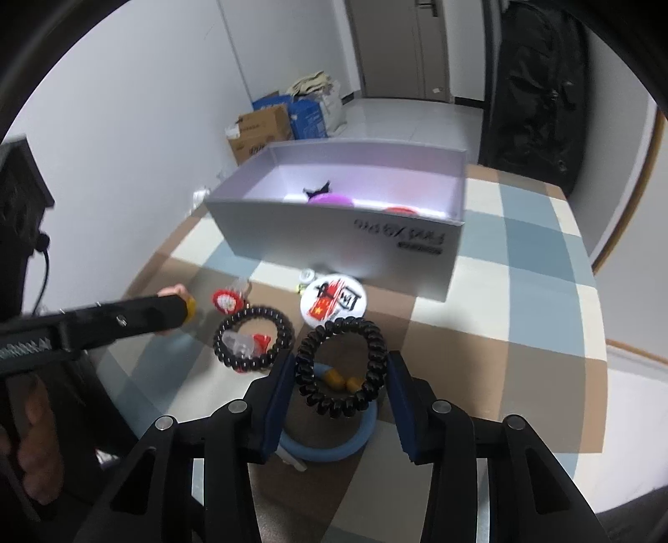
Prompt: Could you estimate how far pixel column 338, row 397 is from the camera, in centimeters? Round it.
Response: It's about 13 cm away.

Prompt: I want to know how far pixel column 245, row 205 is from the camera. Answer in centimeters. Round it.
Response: Roughly 15 cm from the viewpoint.

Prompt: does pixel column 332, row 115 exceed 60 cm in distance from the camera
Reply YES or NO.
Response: YES

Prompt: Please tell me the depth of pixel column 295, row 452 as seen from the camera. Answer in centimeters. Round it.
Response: Its depth is about 10 cm.

